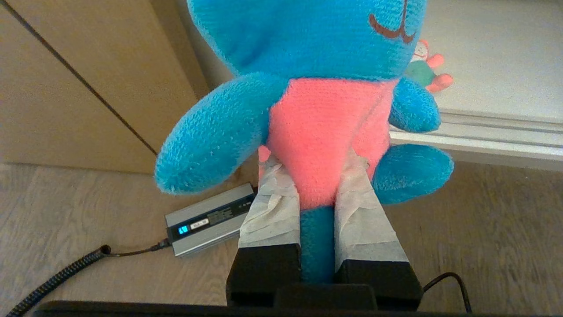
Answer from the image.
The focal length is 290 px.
> The grey power adapter located at (209, 220) is how far from the camera, in m? Reply in plain English.
That's 0.65 m.
> How far off is the brown wooden panel located at (66, 88) from the grey power adapter located at (209, 220), in m? Reply in plain English.
About 0.37 m.
> Point (119, 228) or the brown wooden panel located at (66, 88): which one is nearer the camera? Reply in plain English.
The brown wooden panel located at (66, 88) sits closer.
> Between point (17, 35) and point (431, 245), which is further from where the shot was taken? Reply in plain English.
point (431, 245)
> Find the distance between point (431, 277) and the camera. Report lengths in m. Reply in plain English.
0.64 m or so.
> How far from point (17, 35) is point (494, 22), in m? Reply in plain English.
Roughly 1.09 m in a straight line.
> Is point (206, 53) set back farther from the camera than point (494, 22)? Return a boolean.
false
> distance camera point (545, 208)
Report lengths in m. Reply in plain English.
0.69 m.
